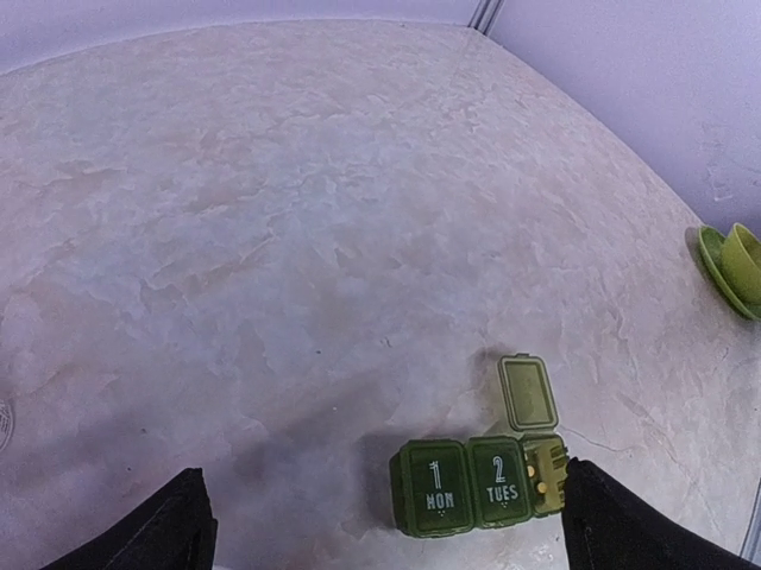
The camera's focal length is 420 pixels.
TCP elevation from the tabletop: 80 mm
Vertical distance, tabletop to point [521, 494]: 24 mm
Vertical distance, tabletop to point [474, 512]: 24 mm
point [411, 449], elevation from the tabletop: 24 mm
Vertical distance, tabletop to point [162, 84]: 0 mm
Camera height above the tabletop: 180 mm
